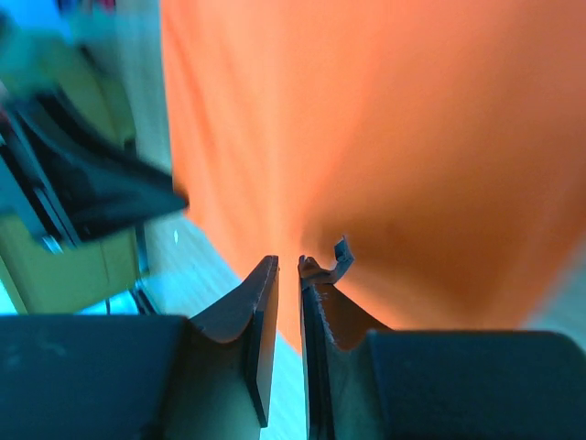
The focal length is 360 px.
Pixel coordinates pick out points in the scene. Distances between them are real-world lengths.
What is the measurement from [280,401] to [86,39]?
1.595ft

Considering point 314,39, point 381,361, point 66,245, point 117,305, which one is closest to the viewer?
point 381,361

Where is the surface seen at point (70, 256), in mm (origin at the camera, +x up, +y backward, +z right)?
(-45, -437, -275)

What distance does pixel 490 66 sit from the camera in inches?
4.08

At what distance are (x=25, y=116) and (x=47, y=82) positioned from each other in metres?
0.19

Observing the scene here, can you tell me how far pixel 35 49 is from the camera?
38.9 centimetres

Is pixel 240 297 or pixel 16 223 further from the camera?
pixel 16 223

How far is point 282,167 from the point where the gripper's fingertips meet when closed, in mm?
59

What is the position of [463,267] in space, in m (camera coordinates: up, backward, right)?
(-0.017, -0.126, 0.060)

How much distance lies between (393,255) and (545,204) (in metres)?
0.06

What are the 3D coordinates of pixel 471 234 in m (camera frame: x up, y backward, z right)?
(-0.005, -0.121, 0.060)

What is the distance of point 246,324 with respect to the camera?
2.99 inches

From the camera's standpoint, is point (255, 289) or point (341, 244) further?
point (341, 244)

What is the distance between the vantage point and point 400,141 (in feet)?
0.43

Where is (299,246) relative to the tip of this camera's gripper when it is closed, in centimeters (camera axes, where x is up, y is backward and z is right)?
(0.4, -4.6, 0.6)

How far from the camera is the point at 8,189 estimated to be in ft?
0.72

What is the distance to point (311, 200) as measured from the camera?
0.18 metres

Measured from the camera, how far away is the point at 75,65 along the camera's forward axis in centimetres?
38.7

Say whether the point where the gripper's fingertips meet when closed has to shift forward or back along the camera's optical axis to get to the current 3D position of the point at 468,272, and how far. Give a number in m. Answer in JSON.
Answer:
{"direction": "back", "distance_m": 0.024}

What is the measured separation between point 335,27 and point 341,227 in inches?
3.27

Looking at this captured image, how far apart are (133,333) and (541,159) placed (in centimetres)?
11.0

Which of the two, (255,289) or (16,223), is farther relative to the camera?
(16,223)

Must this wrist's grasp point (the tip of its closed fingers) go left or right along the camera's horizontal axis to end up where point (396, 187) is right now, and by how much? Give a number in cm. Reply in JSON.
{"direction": "right", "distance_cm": 4.2}

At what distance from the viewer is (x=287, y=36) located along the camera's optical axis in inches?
6.20

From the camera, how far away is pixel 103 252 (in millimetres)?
472

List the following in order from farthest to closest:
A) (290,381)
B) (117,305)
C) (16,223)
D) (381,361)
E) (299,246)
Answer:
(117,305) → (16,223) → (290,381) → (299,246) → (381,361)

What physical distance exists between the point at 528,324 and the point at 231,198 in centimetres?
17.7
